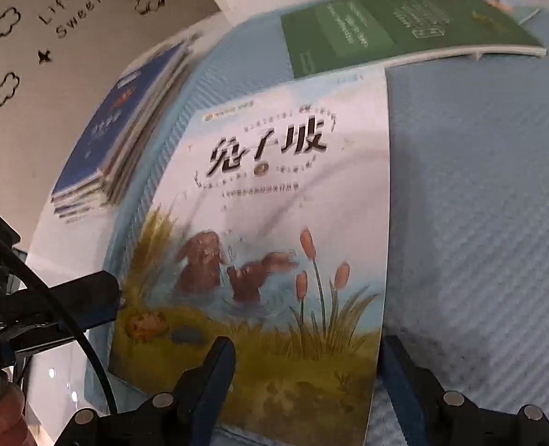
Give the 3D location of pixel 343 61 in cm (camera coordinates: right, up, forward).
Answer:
(4.9, 12.8, 19.5)

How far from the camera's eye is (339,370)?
106 mm

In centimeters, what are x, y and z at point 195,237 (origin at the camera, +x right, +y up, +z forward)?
(-5.0, -0.8, 17.8)

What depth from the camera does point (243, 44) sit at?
0.299 metres

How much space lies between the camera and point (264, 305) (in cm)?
13.5

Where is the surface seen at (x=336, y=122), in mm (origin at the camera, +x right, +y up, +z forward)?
(37, 65, 172)

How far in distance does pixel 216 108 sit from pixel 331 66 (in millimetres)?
105

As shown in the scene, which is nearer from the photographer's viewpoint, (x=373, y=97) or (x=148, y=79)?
(x=373, y=97)

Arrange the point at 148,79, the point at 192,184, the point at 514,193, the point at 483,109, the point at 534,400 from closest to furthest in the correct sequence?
the point at 534,400 → the point at 514,193 → the point at 483,109 → the point at 192,184 → the point at 148,79

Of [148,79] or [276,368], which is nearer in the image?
[276,368]

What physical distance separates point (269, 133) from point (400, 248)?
0.390 feet

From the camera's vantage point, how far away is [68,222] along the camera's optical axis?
13.09 inches

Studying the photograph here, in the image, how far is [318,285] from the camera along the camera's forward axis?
127 millimetres

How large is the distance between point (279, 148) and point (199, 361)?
0.447 ft

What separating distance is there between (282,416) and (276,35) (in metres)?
0.348

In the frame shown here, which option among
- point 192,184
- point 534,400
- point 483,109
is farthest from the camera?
point 192,184

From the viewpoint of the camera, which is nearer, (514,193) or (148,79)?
(514,193)

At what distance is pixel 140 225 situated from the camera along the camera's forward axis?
0.706ft

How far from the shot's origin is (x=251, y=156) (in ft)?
0.622

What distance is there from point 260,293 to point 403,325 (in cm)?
7.0

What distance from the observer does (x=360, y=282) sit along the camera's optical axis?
4.73 inches

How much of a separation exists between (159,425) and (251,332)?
7.7 cm

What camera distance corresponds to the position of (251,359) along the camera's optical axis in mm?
126
